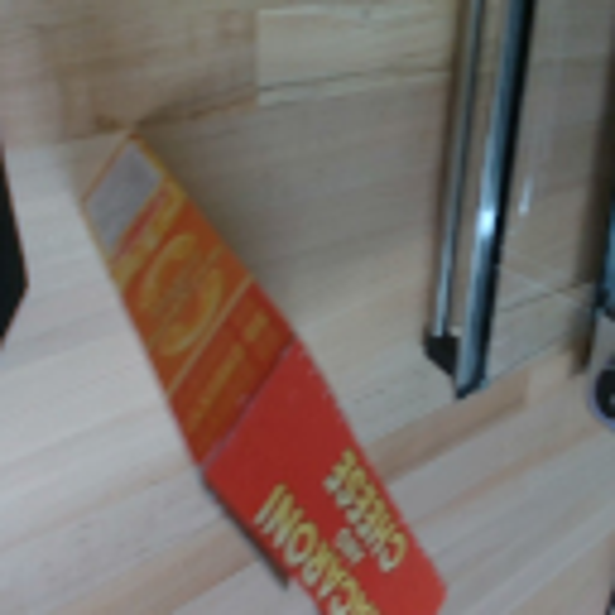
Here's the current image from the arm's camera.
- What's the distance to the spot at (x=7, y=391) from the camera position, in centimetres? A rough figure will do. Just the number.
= 28
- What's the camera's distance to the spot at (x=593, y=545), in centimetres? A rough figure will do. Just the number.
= 68
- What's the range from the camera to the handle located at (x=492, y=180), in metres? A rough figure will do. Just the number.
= 0.38
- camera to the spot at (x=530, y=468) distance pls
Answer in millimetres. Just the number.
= 560
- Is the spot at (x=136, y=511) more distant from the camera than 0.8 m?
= no
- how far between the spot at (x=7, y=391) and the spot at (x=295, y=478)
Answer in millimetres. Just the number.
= 177
